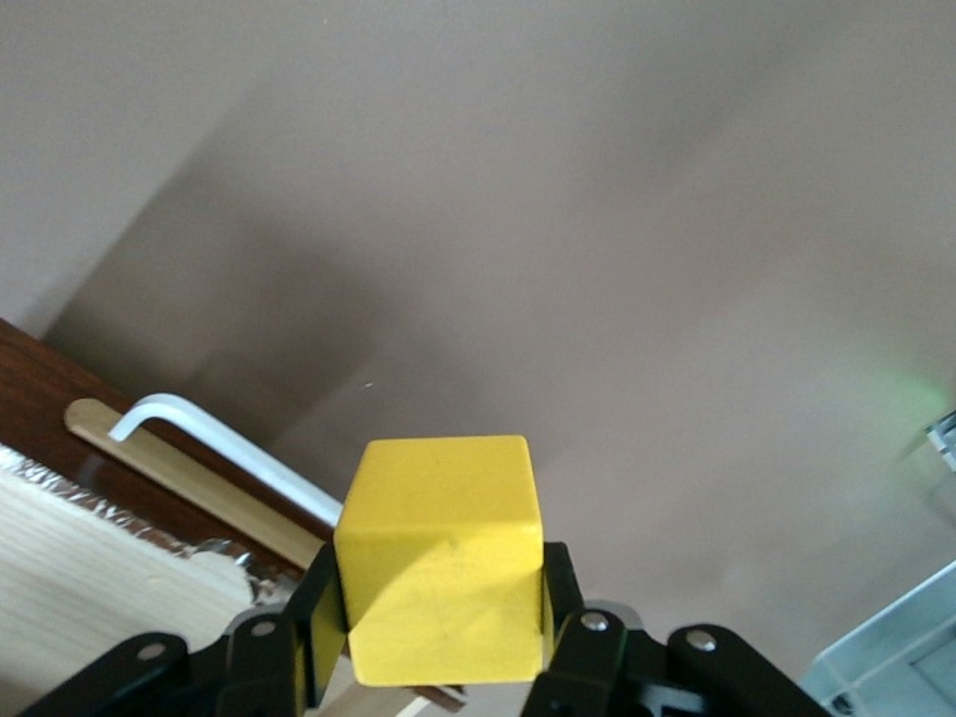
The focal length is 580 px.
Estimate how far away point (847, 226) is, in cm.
44.6
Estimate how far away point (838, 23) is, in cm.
37.9
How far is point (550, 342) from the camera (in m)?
0.45
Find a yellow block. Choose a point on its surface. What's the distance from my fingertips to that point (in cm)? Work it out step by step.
Where the fingertips would meet: pixel (443, 571), depth ≈ 16.4 cm
Yellow block: pixel (439, 538), depth ≈ 14.0 cm
Ahead = object depth - fingertip depth = 14.0 - 16.4 = -2.4 cm
Right of the fingertips ≈ 0.1 cm
Down from the fingertips ≈ -1.7 cm
Total distance = sqrt(ahead^2 + right^2 + down^2) = sqrt((-2.4)^2 + 0.1^2 + (-1.7)^2) = 2.9 cm
